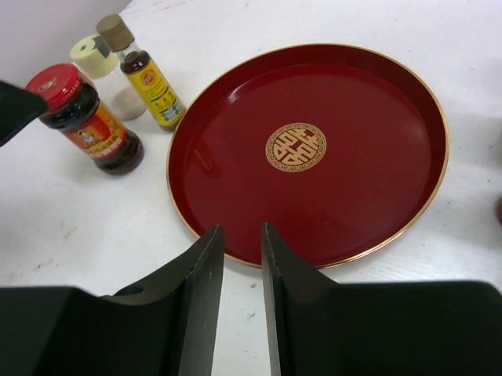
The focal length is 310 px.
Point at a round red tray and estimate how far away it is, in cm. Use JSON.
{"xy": [318, 141], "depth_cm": 35.4}
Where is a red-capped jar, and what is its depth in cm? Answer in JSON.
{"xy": [77, 113], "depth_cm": 31.6}
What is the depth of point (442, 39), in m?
0.387
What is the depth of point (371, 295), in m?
0.033
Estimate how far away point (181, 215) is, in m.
0.322
